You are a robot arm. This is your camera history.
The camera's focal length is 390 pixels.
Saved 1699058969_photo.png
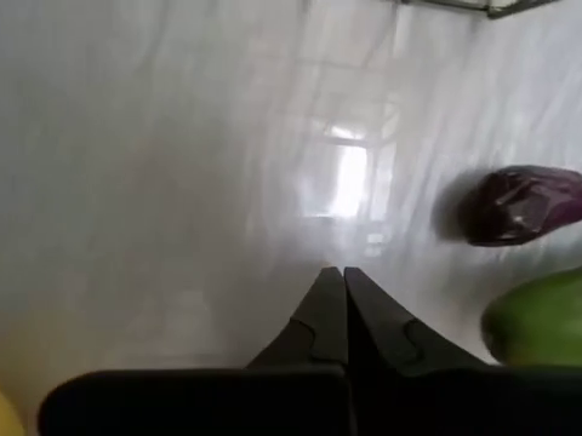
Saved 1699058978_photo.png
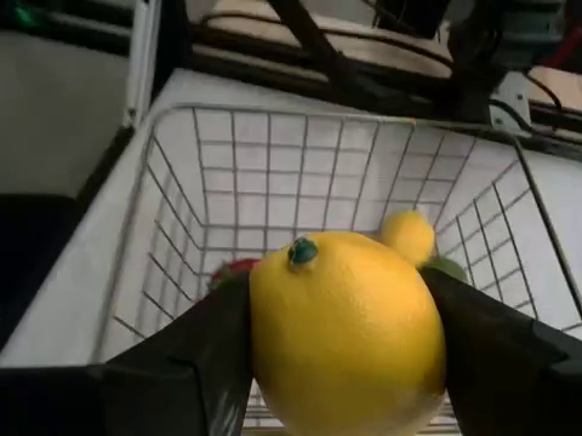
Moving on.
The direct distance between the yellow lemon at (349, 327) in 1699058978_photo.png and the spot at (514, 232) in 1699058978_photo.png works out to 17.1 inches.
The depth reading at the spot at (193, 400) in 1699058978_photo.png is 2.3 inches.
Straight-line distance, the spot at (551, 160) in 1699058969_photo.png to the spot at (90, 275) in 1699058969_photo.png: 6.2 inches.
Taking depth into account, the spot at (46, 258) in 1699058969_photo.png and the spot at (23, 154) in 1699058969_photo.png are 1.2 inches apart.
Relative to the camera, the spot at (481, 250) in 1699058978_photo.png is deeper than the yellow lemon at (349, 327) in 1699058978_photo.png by 13.4 inches.
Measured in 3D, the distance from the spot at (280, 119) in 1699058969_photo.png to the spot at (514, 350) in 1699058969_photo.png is 3.7 inches.
